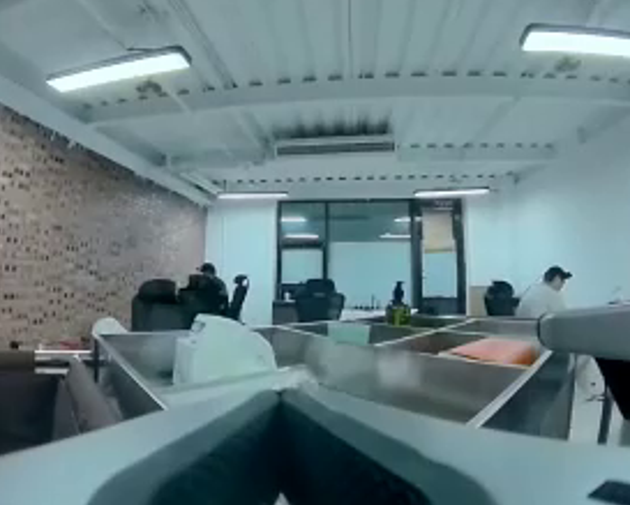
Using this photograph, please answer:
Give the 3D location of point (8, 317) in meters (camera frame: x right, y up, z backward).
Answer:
(-3.007, -0.721, -2.693)

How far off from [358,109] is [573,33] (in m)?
2.632

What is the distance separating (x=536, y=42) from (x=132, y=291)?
570.9cm

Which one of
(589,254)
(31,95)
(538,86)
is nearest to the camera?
(31,95)

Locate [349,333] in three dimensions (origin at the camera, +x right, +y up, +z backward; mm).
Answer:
(64, -149, -637)

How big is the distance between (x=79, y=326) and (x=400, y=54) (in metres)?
4.809

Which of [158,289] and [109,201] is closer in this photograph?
[158,289]

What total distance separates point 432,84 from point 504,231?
330.8 centimetres

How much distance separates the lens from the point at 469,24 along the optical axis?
2.480 meters

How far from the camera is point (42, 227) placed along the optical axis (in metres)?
3.109

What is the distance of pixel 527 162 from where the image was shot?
497.2 centimetres

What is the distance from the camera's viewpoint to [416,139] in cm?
499.7

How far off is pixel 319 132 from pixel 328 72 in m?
1.492

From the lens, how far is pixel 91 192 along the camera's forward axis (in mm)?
3854

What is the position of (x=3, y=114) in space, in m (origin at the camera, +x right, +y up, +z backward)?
(-3.000, 1.288, -2.424)

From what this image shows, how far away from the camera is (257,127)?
457.6cm

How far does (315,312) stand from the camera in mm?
4118

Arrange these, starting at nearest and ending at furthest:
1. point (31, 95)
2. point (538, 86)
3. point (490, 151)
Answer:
1. point (31, 95)
2. point (538, 86)
3. point (490, 151)

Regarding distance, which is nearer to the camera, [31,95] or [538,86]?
[31,95]

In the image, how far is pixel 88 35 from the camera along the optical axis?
231.5cm

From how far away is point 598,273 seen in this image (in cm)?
397.4

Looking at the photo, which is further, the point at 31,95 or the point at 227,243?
the point at 227,243

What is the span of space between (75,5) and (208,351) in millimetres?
3030
